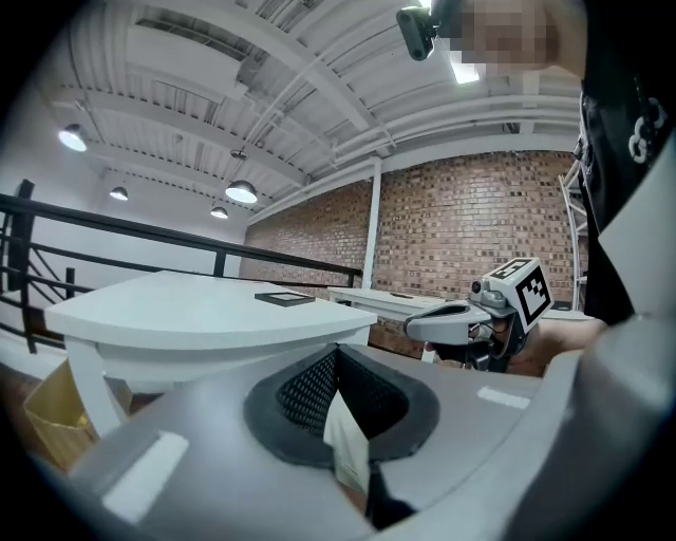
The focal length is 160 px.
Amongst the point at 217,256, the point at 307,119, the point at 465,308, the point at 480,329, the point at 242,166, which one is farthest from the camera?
the point at 242,166

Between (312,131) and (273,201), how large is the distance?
132.30 inches

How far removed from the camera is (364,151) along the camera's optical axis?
2.022 meters

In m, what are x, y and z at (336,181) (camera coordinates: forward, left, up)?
(2.748, 0.033, 1.575)

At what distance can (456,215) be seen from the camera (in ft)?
4.770

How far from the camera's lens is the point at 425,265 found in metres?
1.627

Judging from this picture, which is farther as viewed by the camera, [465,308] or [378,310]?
[378,310]

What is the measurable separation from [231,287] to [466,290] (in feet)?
6.082

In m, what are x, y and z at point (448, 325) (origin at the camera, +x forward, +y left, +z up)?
(0.142, -0.115, -0.062)

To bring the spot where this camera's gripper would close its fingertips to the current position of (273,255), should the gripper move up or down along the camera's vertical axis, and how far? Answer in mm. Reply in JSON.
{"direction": "up", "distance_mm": 139}

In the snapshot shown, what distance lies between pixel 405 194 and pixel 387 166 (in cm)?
61.3

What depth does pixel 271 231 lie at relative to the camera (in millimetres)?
4213

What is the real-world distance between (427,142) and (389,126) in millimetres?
607

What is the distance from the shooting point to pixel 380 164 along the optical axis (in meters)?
2.041

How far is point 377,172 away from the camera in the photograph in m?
2.025

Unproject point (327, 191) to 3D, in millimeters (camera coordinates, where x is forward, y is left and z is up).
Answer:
(2918, 197, 1443)

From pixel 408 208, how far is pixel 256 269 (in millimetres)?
4353

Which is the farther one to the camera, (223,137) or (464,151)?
(223,137)

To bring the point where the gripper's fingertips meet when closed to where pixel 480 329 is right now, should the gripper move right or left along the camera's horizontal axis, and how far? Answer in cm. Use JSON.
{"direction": "right", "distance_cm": 14.5}

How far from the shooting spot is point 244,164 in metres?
2.919

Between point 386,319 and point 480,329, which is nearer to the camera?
point 480,329

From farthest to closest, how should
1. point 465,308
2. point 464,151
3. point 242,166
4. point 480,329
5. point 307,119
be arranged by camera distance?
point 242,166
point 307,119
point 464,151
point 465,308
point 480,329

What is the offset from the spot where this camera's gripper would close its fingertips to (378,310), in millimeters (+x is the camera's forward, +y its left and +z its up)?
(946, -270, -248)

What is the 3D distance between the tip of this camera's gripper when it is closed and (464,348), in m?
0.174

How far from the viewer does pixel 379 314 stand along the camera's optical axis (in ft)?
3.460

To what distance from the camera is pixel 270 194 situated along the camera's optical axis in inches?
175.87

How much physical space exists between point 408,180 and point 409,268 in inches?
46.71
